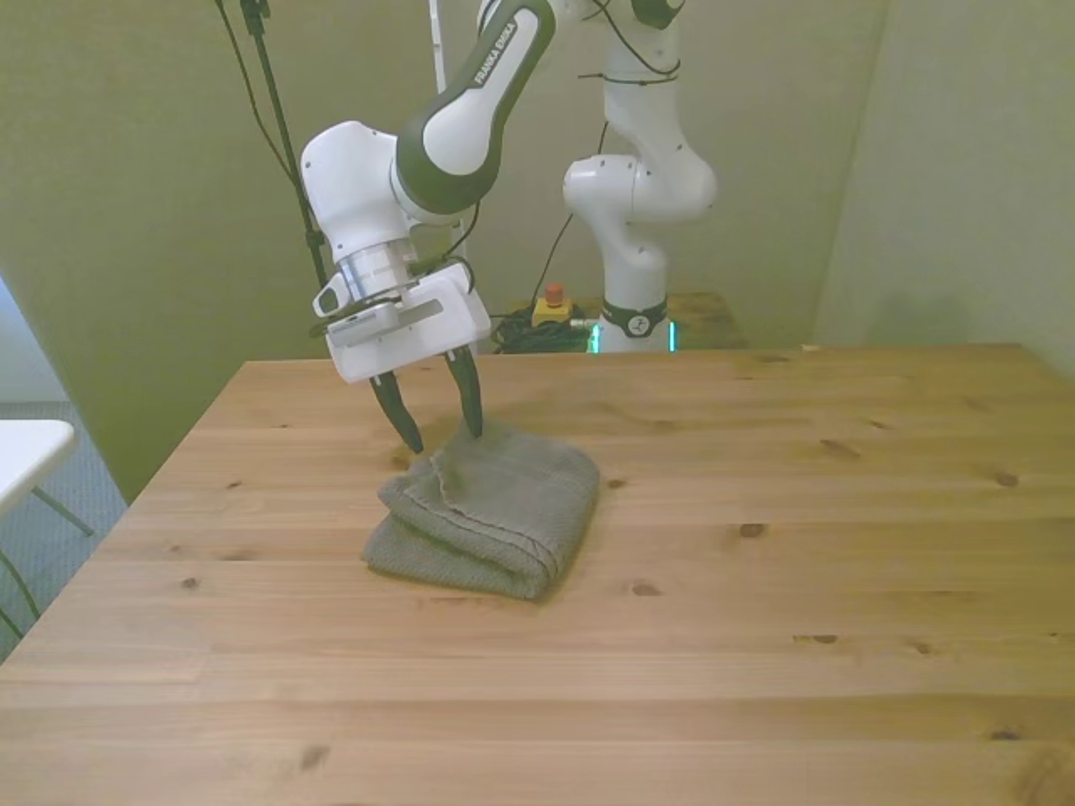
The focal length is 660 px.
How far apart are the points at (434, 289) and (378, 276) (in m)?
0.059
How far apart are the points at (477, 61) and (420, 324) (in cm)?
26.2
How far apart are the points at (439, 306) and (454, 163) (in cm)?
14.3
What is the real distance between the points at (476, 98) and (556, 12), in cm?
16.6
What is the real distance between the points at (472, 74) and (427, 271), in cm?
19.3
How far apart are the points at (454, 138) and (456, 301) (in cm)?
15.3
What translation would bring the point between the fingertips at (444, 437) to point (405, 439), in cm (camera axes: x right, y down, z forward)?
-4.6, 0.2, 1.1
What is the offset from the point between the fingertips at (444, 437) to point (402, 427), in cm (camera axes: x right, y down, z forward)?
-4.9, -1.1, 0.7
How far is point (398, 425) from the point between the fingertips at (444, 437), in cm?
5.6
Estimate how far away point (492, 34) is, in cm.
64.6
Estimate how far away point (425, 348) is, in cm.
70.4
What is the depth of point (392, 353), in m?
0.725
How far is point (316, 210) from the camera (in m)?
0.681
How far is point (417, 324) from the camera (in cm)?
69.9
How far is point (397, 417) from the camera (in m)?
0.759
